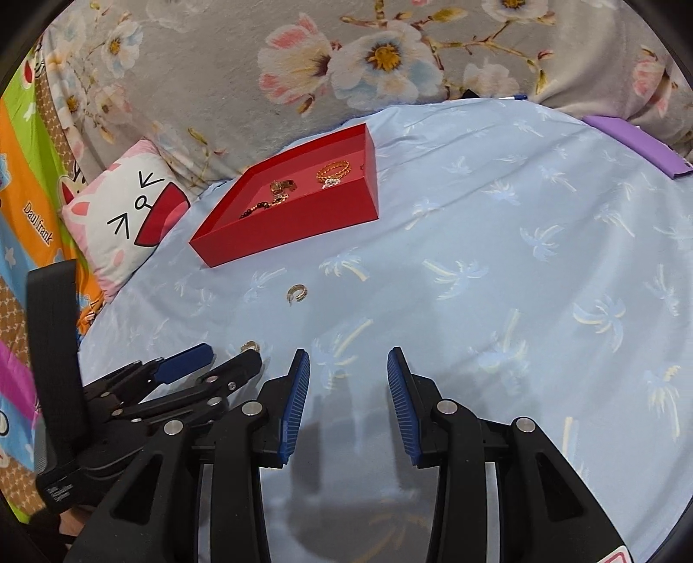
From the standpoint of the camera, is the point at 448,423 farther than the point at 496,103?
No

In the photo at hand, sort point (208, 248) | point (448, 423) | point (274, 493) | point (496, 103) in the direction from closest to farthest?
point (448, 423) → point (274, 493) → point (208, 248) → point (496, 103)

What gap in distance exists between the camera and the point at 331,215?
0.27 meters

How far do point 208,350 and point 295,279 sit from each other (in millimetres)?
102

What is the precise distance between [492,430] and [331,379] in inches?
4.43

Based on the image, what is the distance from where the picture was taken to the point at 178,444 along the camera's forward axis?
0.179 feet

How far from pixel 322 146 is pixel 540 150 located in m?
0.35

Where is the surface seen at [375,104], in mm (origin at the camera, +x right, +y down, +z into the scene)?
(57, -396, 465)

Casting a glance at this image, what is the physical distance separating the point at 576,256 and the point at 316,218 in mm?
244

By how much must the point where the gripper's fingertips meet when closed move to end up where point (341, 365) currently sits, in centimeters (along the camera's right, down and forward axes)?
(-0.5, 1.1, 3.8)

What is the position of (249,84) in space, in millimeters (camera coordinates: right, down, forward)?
(-211, -443, 417)

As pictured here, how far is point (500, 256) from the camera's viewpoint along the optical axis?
178 millimetres

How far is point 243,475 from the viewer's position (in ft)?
0.17

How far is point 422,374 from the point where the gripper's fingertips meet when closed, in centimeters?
4.5

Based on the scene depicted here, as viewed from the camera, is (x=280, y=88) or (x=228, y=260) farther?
(x=280, y=88)

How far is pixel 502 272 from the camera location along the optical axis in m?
0.17

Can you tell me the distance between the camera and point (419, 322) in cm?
16.7

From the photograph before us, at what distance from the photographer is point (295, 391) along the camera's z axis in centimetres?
8.9

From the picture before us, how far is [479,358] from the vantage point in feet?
0.44

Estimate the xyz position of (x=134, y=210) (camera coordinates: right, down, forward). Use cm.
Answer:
(-52.3, -19.8, 47.9)

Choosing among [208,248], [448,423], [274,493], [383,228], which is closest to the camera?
[448,423]

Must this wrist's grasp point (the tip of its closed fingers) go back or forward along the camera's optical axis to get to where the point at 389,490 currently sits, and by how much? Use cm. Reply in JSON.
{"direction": "back", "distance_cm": 2.5}

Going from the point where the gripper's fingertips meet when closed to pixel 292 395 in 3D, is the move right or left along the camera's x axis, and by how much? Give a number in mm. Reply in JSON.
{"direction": "left", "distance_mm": 20}

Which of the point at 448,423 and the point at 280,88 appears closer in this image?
the point at 448,423

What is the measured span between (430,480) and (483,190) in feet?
0.84

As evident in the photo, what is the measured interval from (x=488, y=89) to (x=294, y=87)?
1.334ft

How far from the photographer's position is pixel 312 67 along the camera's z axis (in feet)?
1.29
